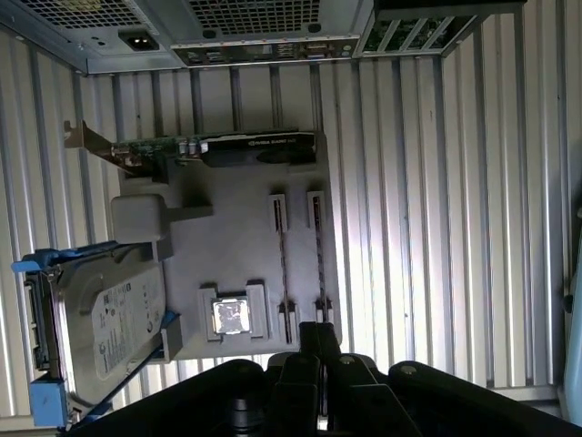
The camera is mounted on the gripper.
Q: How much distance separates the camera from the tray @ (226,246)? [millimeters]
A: 350 mm.
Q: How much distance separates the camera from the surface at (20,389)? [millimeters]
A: 372 mm.
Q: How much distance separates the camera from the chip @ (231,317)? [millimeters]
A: 344 mm.
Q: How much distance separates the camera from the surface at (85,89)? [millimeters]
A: 349 mm.
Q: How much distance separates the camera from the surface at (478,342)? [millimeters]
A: 362 mm.
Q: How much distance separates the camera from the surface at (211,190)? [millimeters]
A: 346 mm.
